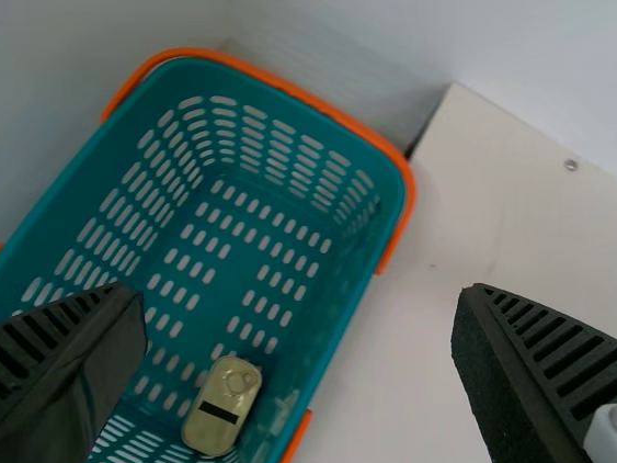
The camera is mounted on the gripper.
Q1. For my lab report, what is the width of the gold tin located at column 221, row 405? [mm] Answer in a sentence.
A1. For the gold tin located at column 221, row 405, the width is 55mm.

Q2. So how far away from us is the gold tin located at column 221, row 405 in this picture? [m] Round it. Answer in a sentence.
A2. The gold tin located at column 221, row 405 appears at a camera distance of 0.46m.

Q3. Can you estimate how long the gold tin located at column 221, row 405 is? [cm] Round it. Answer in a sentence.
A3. Based on the photo, the length of the gold tin located at column 221, row 405 is estimated at 10cm.

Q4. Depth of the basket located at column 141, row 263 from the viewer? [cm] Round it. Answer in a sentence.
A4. The basket located at column 141, row 263 appears at a camera distance of 51cm.

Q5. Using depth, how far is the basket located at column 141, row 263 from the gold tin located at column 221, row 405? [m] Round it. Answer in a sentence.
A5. The segment joining the basket located at column 141, row 263 and the gold tin located at column 221, row 405 has a length of 0.19m.

